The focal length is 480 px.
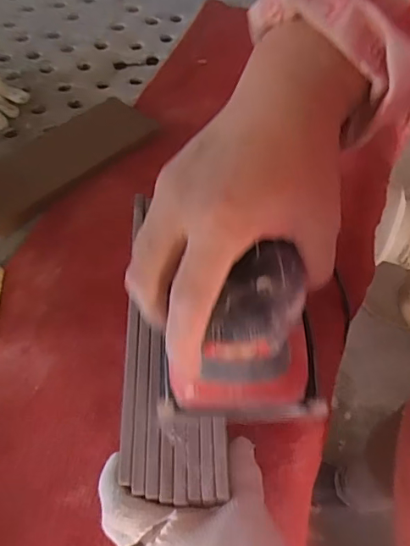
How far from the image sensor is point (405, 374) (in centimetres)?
120.1

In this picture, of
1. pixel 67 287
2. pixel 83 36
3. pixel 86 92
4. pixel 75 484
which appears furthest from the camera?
pixel 83 36

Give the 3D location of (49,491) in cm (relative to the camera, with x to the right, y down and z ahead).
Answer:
(-13.9, 19.5, 41.8)

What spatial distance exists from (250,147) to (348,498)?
968 millimetres

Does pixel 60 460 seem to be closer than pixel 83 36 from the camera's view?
Yes

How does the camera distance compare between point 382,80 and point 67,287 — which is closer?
point 382,80

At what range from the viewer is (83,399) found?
1.570 feet

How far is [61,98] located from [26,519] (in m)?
0.642

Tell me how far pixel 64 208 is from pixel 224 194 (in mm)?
436

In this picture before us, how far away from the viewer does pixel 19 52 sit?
85.9 cm

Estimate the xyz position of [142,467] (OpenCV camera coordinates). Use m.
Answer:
(-0.042, 0.132, 0.318)

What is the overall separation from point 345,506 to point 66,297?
0.784 m

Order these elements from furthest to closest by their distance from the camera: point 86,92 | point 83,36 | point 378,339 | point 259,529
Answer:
point 378,339
point 83,36
point 86,92
point 259,529

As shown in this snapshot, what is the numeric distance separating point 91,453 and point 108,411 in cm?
4.4

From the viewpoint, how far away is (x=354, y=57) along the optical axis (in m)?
0.234

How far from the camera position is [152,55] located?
0.884 metres

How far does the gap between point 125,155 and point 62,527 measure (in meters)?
0.454

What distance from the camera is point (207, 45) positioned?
82.2 cm

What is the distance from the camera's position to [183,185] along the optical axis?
0.796 feet

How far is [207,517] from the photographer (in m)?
0.303

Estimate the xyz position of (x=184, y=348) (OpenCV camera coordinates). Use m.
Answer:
(-0.010, 0.038, 0.239)

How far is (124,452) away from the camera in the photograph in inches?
12.77
